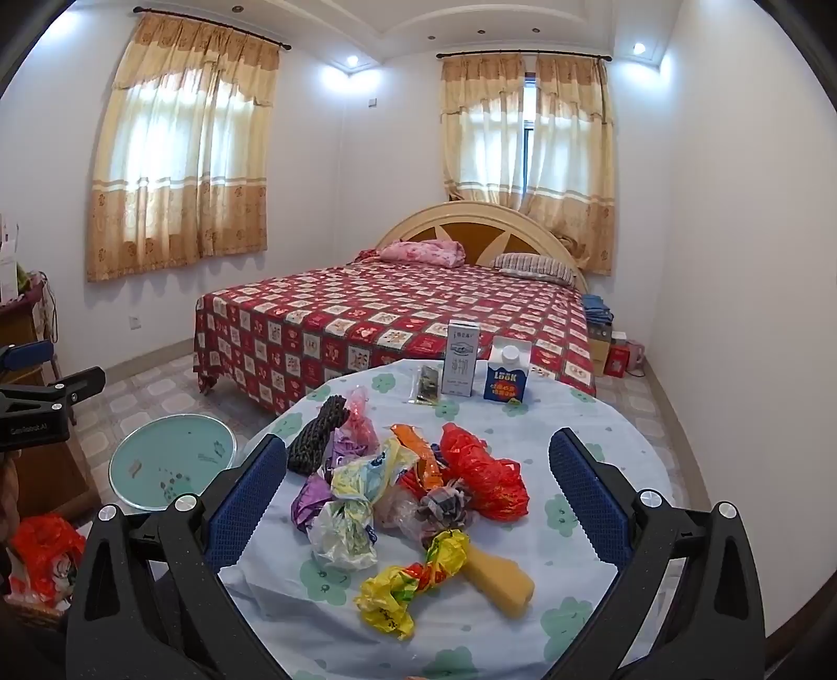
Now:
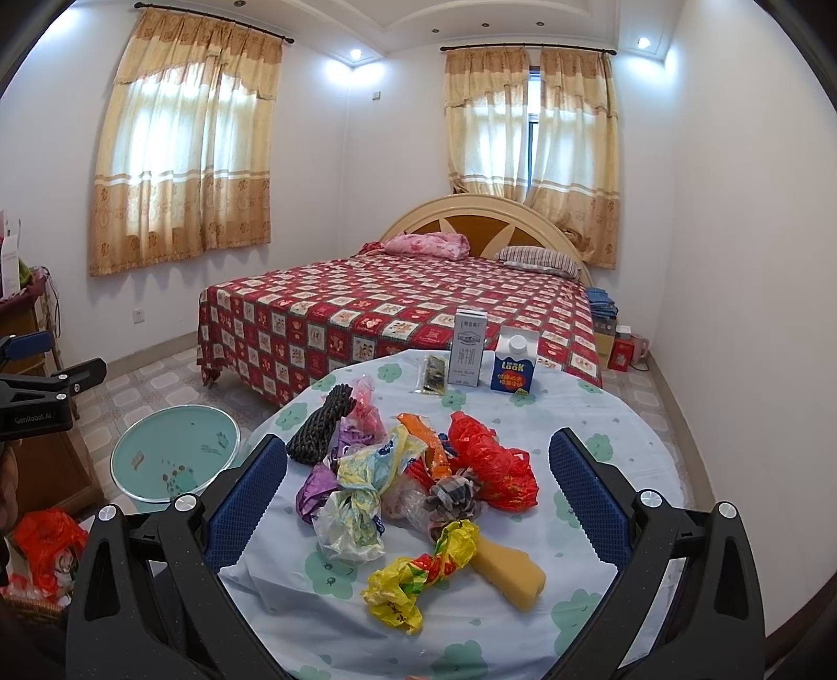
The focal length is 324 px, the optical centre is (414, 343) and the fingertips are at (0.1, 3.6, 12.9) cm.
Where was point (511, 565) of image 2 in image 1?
[501, 573]
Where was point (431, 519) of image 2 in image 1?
[423, 528]
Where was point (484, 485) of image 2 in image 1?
[475, 495]
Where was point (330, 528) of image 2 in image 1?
[324, 537]
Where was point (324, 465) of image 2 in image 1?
[318, 475]
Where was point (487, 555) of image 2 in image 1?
[477, 564]
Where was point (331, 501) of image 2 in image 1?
[325, 511]
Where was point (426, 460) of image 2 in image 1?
[417, 471]
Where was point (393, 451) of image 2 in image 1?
[385, 462]
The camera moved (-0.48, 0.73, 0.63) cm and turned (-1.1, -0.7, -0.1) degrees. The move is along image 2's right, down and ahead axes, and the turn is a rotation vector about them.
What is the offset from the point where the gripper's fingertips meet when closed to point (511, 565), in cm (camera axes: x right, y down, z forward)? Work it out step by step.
In image 1: (501, 573)
Lens distortion: too large to triangulate
Depth by eye ≈ 20.4 cm
Right of the camera ≈ 7.8 cm
Down from the camera ≈ 17.6 cm
From the fingertips = (right, down, depth) - fingertips = (7.8, 17.6, 20.4) - (0.1, 3.6, 12.9) = (7.7, 14.0, 7.5) cm
Is that point where the fingertips would close? no
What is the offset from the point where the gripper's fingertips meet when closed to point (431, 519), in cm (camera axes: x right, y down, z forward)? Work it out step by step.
In image 1: (423, 528)
Lens distortion: too large to triangulate
Depth by eye ≈ 25.4 cm
Right of the camera ≈ 1.5 cm
Down from the camera ≈ 15.4 cm
From the fingertips = (right, down, depth) - fingertips = (1.5, 15.4, 25.4) - (0.1, 3.6, 12.9) = (1.4, 11.8, 12.5) cm
Is that point where the fingertips would close? no
